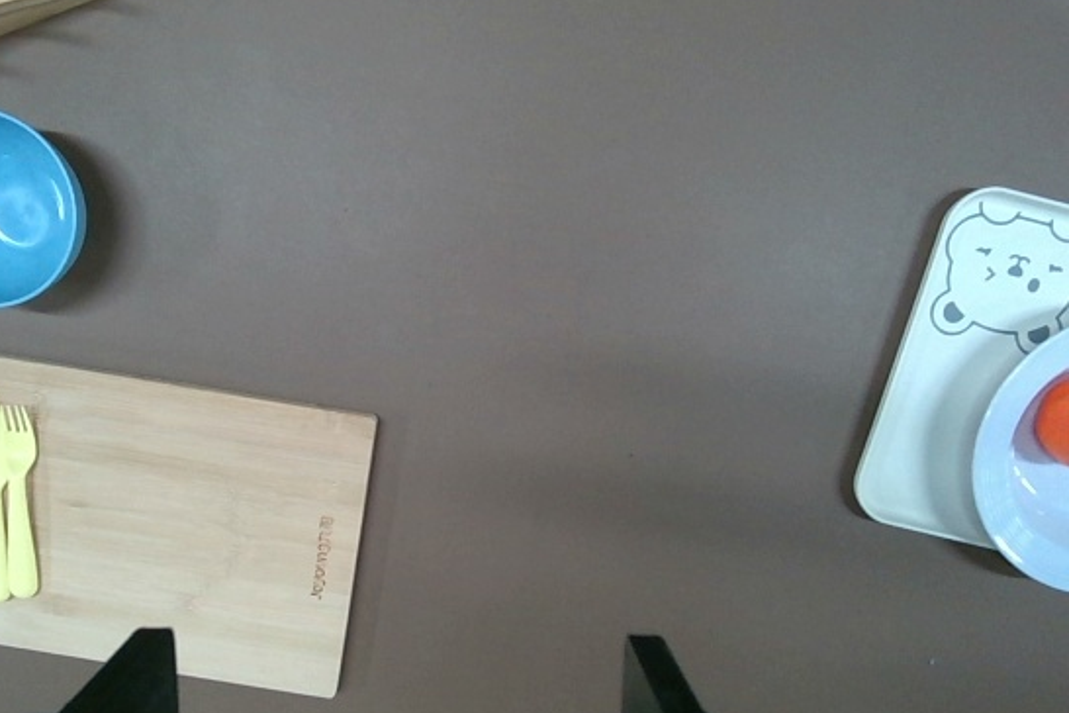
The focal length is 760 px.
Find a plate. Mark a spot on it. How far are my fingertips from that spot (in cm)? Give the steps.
Where the fingertips would meet: at (400, 677), depth ≈ 16.4 cm
Plate: at (1019, 480), depth ≈ 59.4 cm
Ahead = object depth − fingertip depth = 59.4 − 16.4 = 43.0 cm
Right of the fingertips ≈ 46.1 cm
Down from the fingertips ≈ 0.9 cm
Straight-line distance = √(ahead² + right² + down²) = √(43.0² + 46.1² + 0.9²) = 63.0 cm
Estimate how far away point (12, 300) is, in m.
0.533
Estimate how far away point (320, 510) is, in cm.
59.1
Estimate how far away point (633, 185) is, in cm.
56.3
